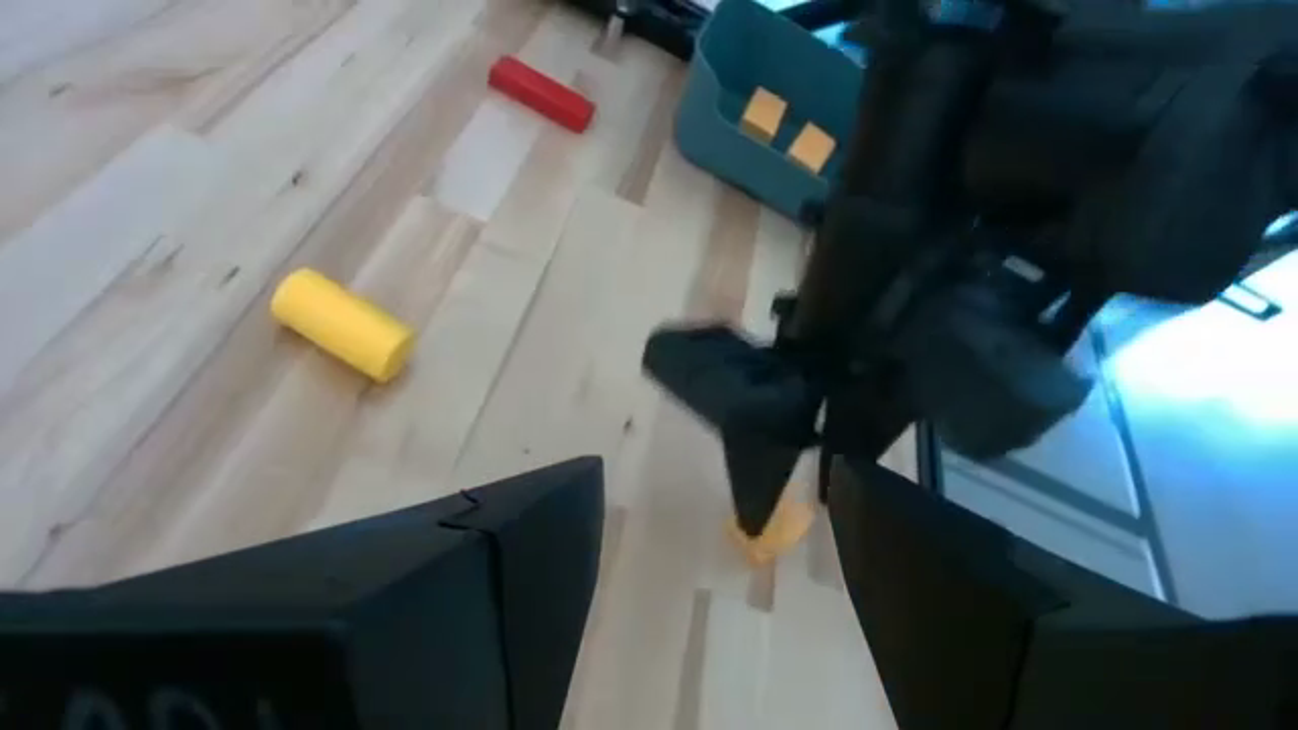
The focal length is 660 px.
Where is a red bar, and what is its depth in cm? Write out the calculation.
Pixel: (516, 78)
Edges: (494, 67), (588, 119)
Size in the image = √((588 - 494)² + (119 - 67)²) = 107 px
Real size ≈ 7.7 cm
Depth = focal length × real size / size in the image = 660 × 7.7 / 107 = 47.5 cm
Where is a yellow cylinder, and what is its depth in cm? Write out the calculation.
Pixel: (357, 333)
Edges: (280, 286), (404, 360)
Size in the image = √((404 - 280)² + (360 - 286)²) = 144 px
Real size ≈ 6.5 cm
Depth = focal length × real size / size in the image = 660 × 6.5 / 144 = 29.8 cm
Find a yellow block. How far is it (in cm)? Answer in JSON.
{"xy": [763, 112], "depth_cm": 55.5}
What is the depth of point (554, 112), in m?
0.488
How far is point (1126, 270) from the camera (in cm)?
16.7
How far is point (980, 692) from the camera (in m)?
0.065
